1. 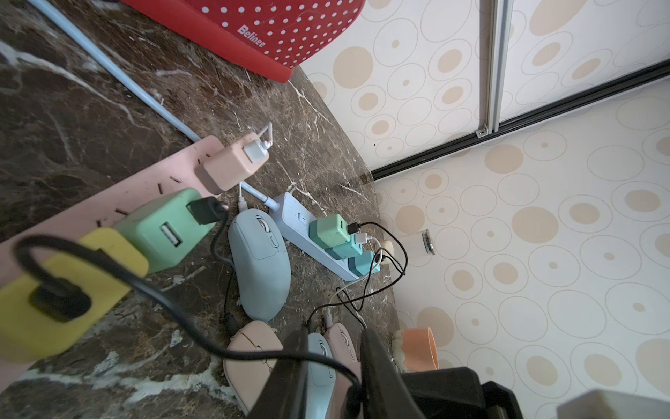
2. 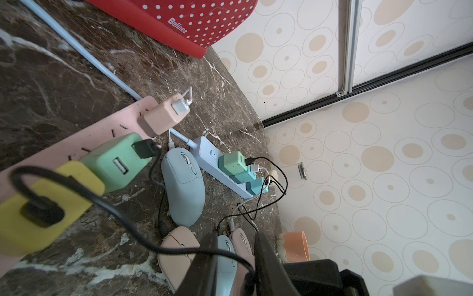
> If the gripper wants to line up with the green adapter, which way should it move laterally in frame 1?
Left
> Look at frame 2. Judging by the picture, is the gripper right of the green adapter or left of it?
Right
